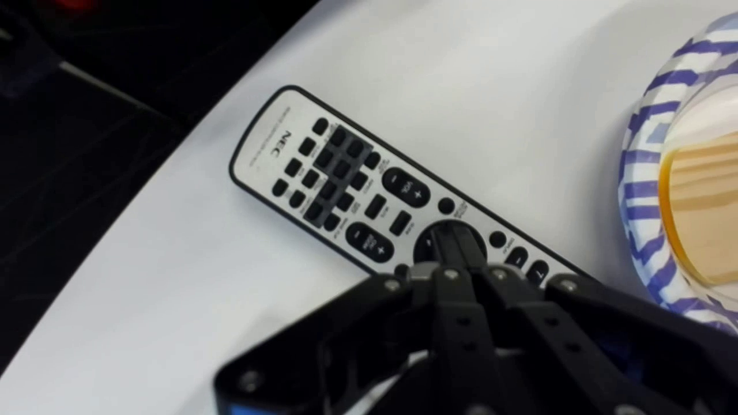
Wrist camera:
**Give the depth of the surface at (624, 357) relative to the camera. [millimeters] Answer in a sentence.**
The surface at (624, 357) is at a depth of 107 millimeters.

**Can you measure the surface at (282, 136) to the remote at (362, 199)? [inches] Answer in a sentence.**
The distance of the surface at (282, 136) from the remote at (362, 199) is about 1.9 inches.

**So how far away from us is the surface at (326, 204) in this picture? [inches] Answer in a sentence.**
In camera coordinates, the surface at (326, 204) has a depth of 7.4 inches.

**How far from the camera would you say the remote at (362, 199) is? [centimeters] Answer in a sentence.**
Relative to the camera, the remote at (362, 199) sits at a depth of 18.8 centimeters.

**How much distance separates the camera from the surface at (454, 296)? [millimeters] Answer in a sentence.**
The z-distance from the camera to the surface at (454, 296) is 116 millimeters.

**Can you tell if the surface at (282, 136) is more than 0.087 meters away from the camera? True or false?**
True.

